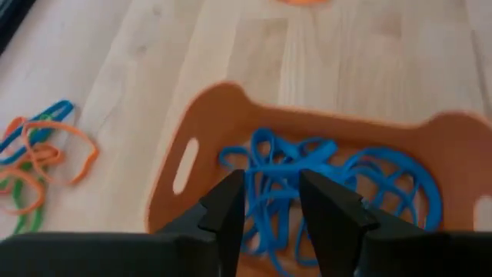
Operator: L/R offset to the orange basket seen at (448, 142) from the tips in meters? A rough figure will do.
Robot: right: 0.09m
Operator: Where along the depth axis is the orange basket seen at (448, 142), counting from the camera in meters? A rough figure will do.
Robot: approximately 0.12m
Operator: To aim at the orange basket seen at (448, 142), must I shift up or down in what my camera sees?
Robot: up
